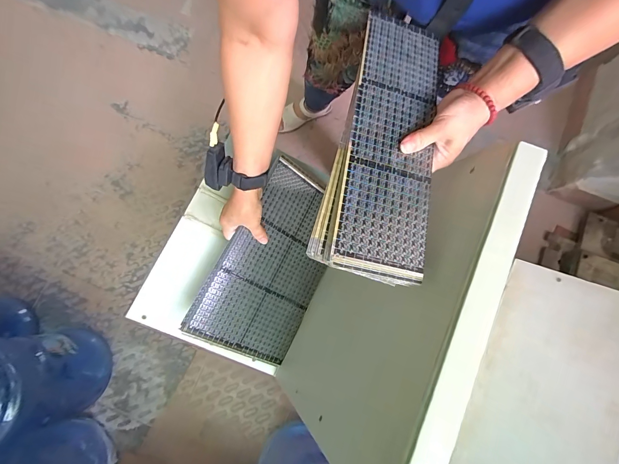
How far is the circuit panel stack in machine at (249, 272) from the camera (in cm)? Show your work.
Edges: (318, 184), (224, 347)
Actual span: about 35.7 cm
Span in the image = sqrt((318 - 224)^2 + (347 - 184)^2) = 188 px
Focal length: about 320 px
Distance from the camera = focal length * actual span / span in the image = 320 * 35.7 / 188 = 60.8 cm
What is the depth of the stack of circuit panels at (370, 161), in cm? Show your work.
Edges: (425, 32), (361, 276)
Actual span: about 30.2 cm
Span in the image = sqrt((425 - 361)^2 + (276 - 32)^2) = 252 px
Distance from the camera = focal length * actual span / span in the image = 320 * 30.2 / 252 = 38.3 cm
